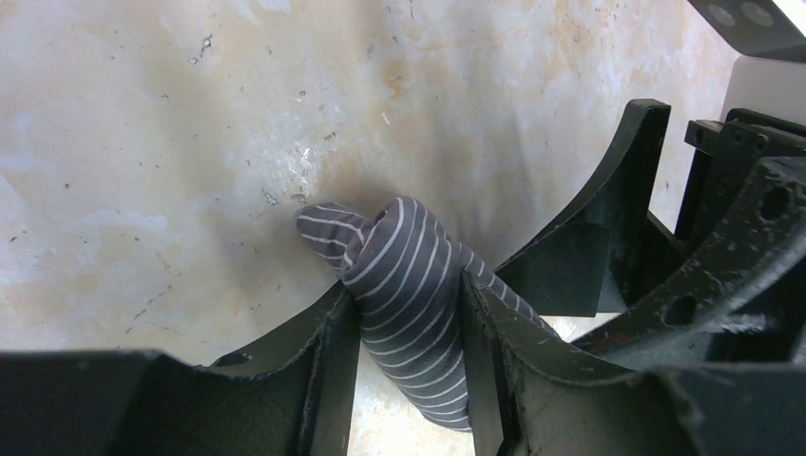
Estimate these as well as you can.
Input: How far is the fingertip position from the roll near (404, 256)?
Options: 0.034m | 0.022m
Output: 0.022m
